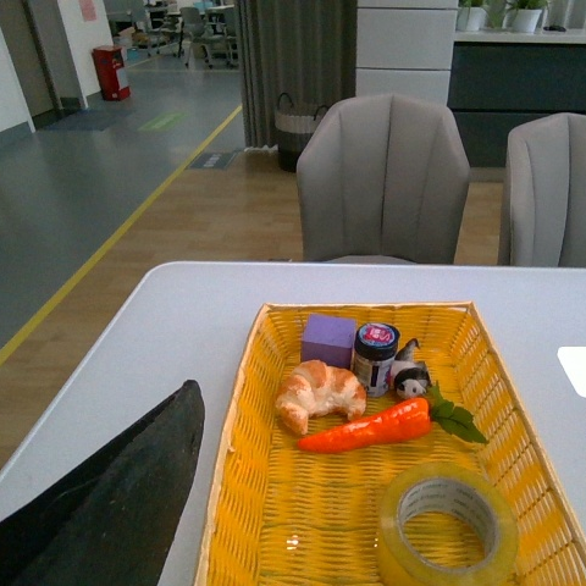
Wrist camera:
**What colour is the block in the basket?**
Purple

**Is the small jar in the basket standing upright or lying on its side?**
Standing upright

**Which way and how far, on each of its three axes, should the hand travel to reach the tape at x=446, y=525 (metres)?**
right 0.079 metres, down 0.329 metres, forward 0.202 metres

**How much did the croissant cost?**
Can't tell from the photo

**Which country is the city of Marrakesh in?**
Morocco

